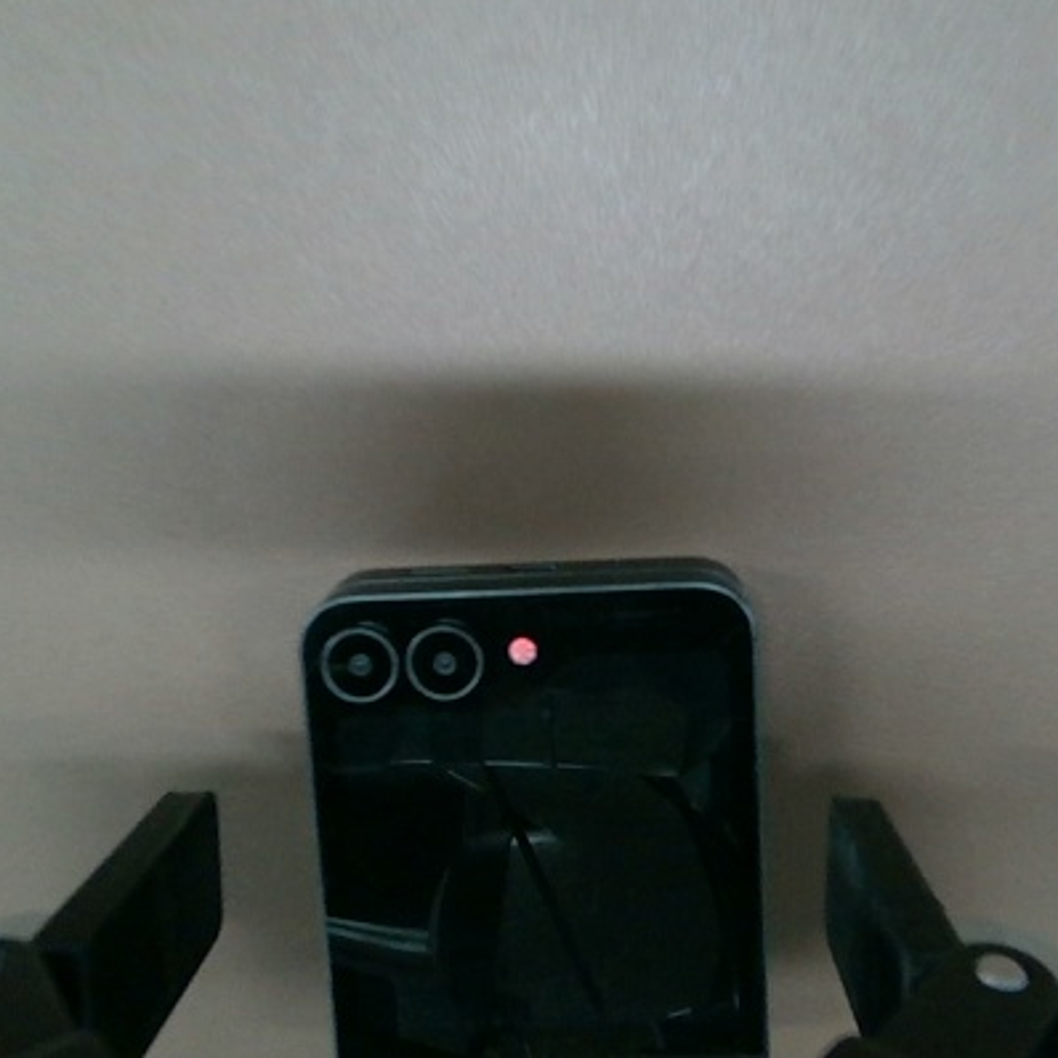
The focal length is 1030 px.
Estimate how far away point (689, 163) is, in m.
0.16
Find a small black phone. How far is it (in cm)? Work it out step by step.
Location: (535, 820)
Endpoints: (317, 824), (758, 807)
Size in pixels = √((758 − 317)² + (824 − 807)²) = 441 px
True size ≈ 6.2 cm
Depth = focal length × true size ÷ size in pixels = 1030 × 6.2 ÷ 441 = 14.5 cm
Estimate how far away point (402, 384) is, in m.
0.17
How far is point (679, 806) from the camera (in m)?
0.14
